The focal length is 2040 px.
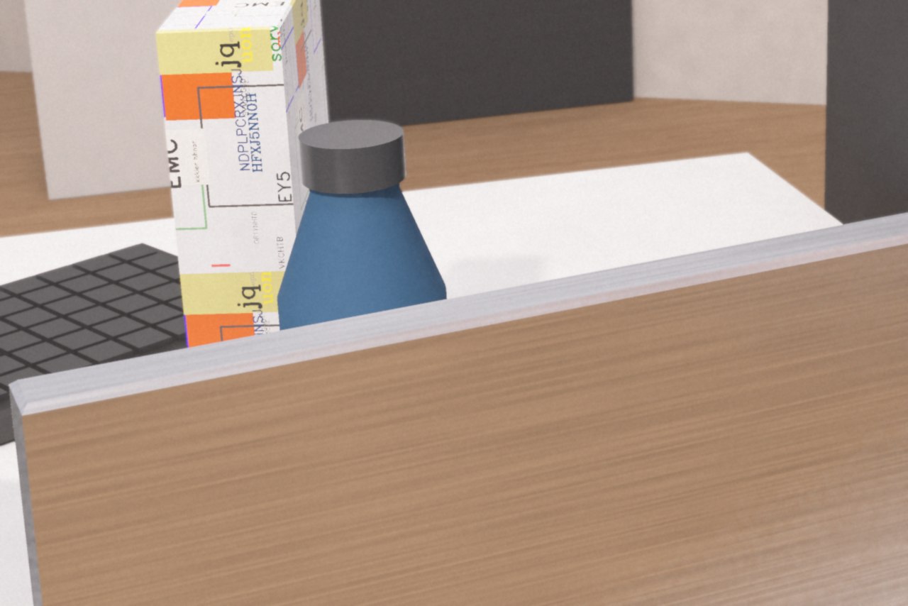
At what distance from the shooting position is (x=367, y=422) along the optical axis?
270 mm

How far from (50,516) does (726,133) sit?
11.147 ft

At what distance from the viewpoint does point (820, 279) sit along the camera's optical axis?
28.9 centimetres

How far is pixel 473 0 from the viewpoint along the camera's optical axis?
145.07 inches

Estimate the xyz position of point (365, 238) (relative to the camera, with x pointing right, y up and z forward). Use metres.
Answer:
(-0.025, 0.018, 0.573)

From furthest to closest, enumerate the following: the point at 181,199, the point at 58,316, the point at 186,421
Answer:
the point at 58,316 > the point at 181,199 > the point at 186,421

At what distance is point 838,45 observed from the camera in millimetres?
1076

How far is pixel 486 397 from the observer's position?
0.28 meters

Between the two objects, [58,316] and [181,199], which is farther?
[58,316]

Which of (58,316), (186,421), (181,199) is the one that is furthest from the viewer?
(58,316)

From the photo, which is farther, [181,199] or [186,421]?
[181,199]

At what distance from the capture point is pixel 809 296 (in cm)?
29.0

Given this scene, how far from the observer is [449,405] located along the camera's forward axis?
0.27 m

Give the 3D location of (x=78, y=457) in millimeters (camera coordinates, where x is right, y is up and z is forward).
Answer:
(-47, -19, 255)

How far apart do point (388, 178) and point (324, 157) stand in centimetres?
1.9

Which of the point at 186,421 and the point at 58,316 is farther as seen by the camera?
the point at 58,316

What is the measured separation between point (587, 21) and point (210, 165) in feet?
10.46

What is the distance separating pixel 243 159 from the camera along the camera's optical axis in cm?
60.9

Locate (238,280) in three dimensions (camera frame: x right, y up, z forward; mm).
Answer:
(-66, 7, 623)

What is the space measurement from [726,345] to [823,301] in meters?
0.02

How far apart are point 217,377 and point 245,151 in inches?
14.02

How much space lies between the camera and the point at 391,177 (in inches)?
22.57

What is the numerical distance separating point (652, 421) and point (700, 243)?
26.49 inches
